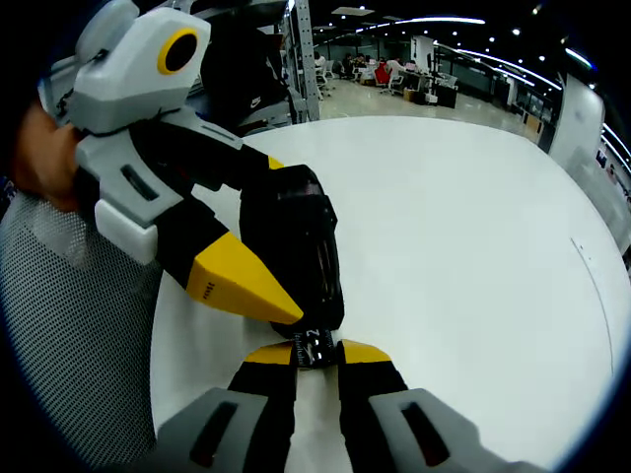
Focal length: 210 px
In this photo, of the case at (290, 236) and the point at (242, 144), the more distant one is the point at (242, 144).
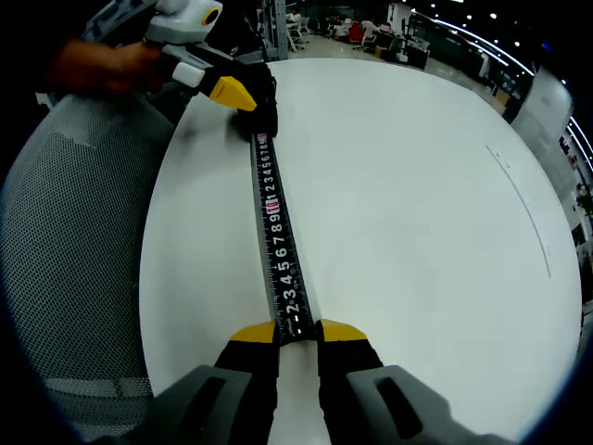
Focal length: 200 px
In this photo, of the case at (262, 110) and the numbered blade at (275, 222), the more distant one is the case.
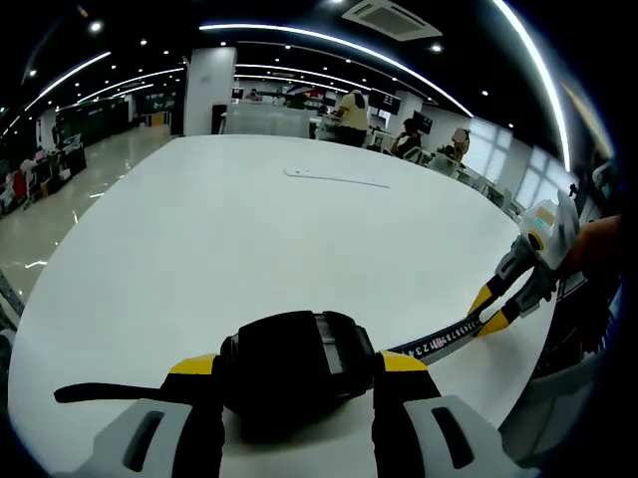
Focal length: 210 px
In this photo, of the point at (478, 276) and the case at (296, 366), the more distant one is the point at (478, 276).
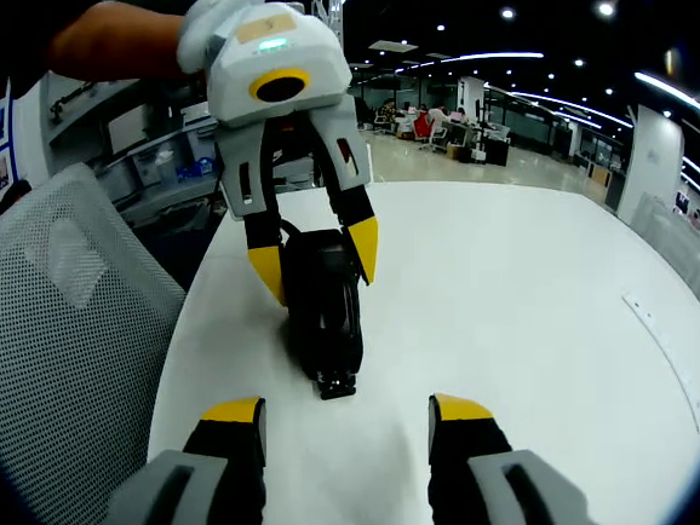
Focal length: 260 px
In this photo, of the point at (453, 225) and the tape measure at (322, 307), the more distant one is the point at (453, 225).
